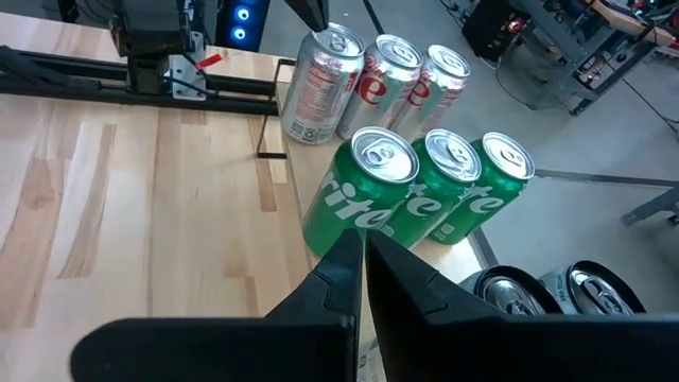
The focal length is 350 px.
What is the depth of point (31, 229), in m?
0.39
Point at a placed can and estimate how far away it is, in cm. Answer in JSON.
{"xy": [447, 70], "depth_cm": 37.0}
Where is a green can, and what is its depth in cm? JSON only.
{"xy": [366, 184], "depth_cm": 24.3}
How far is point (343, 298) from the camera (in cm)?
6.3
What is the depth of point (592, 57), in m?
2.67
